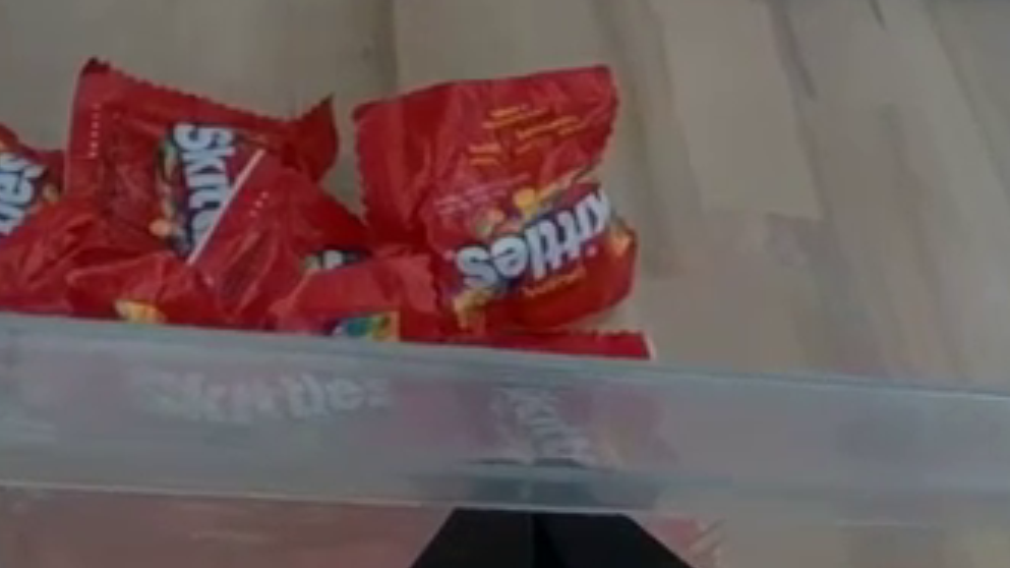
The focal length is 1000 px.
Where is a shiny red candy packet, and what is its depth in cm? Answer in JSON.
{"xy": [480, 151], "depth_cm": 23.9}
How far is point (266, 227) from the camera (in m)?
0.234
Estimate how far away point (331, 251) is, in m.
0.238
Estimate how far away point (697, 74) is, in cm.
33.0
